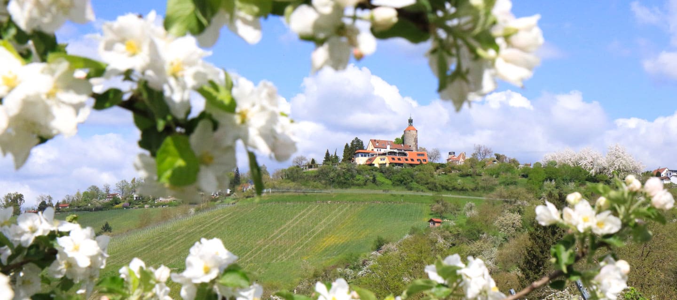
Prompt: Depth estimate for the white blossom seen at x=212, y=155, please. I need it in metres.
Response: approximately 0.308 metres

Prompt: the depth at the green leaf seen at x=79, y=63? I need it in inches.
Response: approximately 12.1 inches

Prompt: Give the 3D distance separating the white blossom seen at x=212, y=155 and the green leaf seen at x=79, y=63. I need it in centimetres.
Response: approximately 9.3 centimetres

